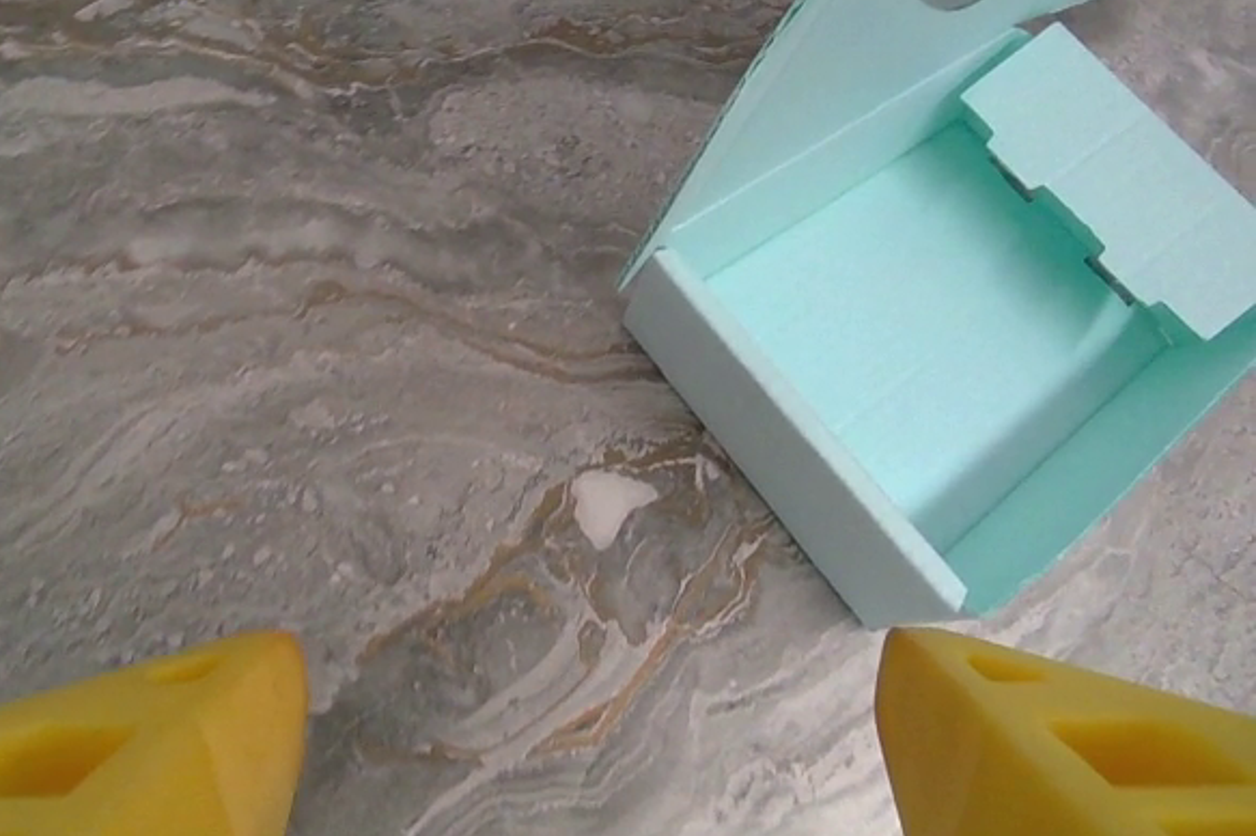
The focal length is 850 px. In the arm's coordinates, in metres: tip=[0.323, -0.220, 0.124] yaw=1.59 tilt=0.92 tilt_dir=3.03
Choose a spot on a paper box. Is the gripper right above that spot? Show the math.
Paper box: at (942, 281)
Where the gripper would land: (509, 732)
Gap right in the image: about 0.127 m
Gap up in the image: about 0.127 m
Image right, in the arm's axes = (cos(yaw), sin(yaw)) = (cos(1.59), sin(1.59)) = (-0.019, 1.000)
Image up, in the arm's axes = (-sin(yaw), cos(yaw)) = (-1.000, -0.019)
Move = gap right * image right + gap up * image up = 0.127 * (-0.019, 1.000) + 0.127 * (-1.000, -0.019) = (-0.129, 0.125) m
New position = tip + move = (0.323, -0.220) + (-0.129, 0.125) = (0.194, -0.095) m
Length of the move = sqrt((-0.129)^2 + 0.125^2) = 0.180 m
Lined up (within 0.02 m)? 0.180 >= 0.02, so no
